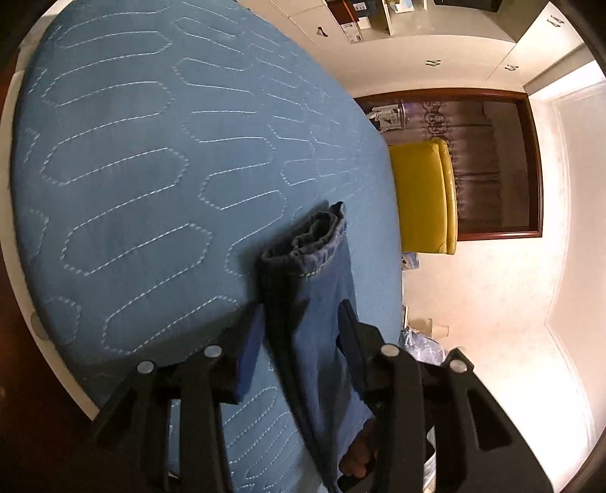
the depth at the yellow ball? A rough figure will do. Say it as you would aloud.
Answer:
Not in the image
